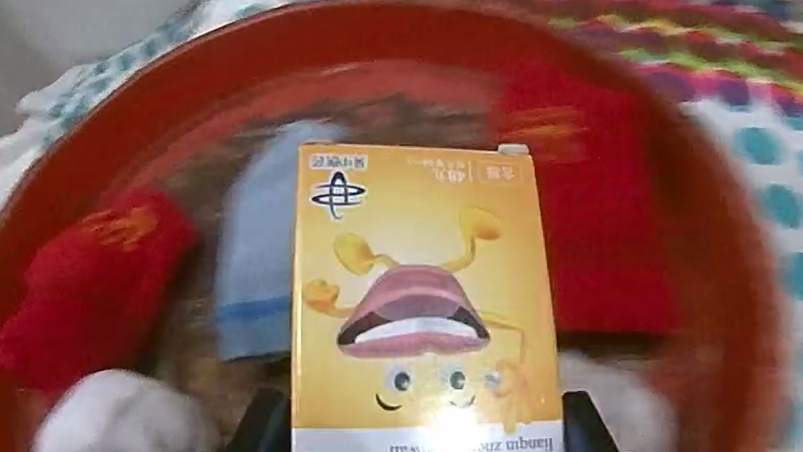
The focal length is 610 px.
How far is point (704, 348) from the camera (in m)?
0.20
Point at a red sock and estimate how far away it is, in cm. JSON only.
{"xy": [92, 294], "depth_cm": 19.8}
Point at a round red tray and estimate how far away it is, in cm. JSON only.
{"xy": [723, 337], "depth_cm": 19.1}
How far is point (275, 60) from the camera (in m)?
0.30
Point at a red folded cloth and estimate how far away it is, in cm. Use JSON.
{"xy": [603, 238], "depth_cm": 19.2}
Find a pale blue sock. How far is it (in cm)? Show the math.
Position in the image: (255, 274)
Edge pixels: (233, 358), (301, 121)
Size in pixels = sqrt((301 - 233)^2 + (358 - 121)^2) = 247 px
Physical size ≈ 9.1 cm
Distance from the camera = focal length * physical size / size in pixels = 610 * 9.1 / 247 = 22.5 cm
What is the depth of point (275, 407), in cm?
10.1
